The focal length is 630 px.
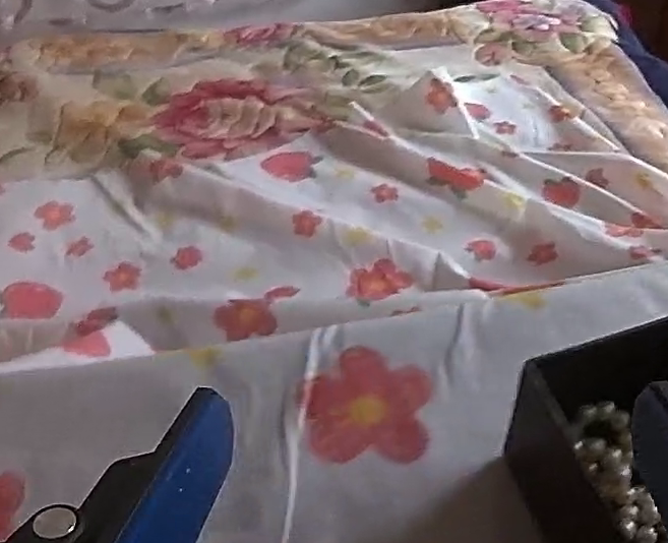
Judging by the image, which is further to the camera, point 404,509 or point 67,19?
point 67,19

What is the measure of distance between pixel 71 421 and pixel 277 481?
0.297 ft

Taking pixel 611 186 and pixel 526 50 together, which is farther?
pixel 526 50

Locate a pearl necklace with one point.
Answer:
[624, 485]

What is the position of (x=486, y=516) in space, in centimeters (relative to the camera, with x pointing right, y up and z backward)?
(5.1, -8.7, -20.5)

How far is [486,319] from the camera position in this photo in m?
0.27

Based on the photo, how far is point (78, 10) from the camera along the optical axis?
64.98 inches

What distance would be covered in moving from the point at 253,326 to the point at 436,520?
1.082ft

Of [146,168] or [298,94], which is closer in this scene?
[146,168]

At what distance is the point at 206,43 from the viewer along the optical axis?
3.662 ft

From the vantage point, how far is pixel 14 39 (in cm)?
164.2

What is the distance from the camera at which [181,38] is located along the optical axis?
1.13m

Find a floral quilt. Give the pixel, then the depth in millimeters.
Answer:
(284, 170), 808 millimeters

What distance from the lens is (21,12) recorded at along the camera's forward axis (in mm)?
1597

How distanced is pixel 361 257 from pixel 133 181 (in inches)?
13.32

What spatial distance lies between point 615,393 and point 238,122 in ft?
2.60

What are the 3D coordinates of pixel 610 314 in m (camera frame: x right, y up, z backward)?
(0.126, -0.021, -0.268)

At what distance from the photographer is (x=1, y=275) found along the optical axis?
0.64 meters

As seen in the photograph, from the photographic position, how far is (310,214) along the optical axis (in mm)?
718

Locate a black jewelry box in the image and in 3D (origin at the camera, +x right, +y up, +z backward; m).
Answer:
(560, 448), at (0.065, -0.053, -0.170)
